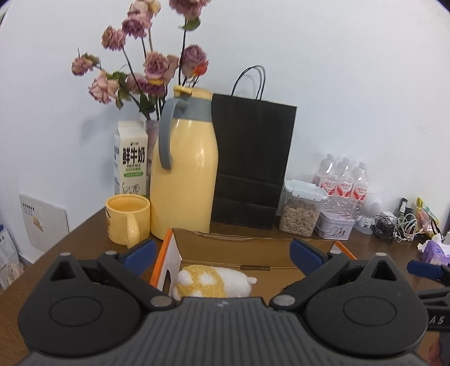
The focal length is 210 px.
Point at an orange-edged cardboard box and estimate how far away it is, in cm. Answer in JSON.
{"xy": [263, 258], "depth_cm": 37.3}
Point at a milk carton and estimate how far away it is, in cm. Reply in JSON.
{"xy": [130, 136], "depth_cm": 44.6}
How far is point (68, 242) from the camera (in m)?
0.332
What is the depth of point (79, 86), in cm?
57.6
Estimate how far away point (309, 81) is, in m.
0.537
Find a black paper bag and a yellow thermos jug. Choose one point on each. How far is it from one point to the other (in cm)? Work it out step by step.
Black paper bag: at (253, 131), depth ≈ 49.3 cm
Yellow thermos jug: at (185, 159), depth ≈ 37.3 cm
Difference in the image plane ≈ 16.6 cm
Depth difference = 49.3 − 37.3 = 12.0 cm
Straight-line distance = √(difference in the image plane² + depth difference²) = √(16.6² + 12.0²) = 20.5 cm
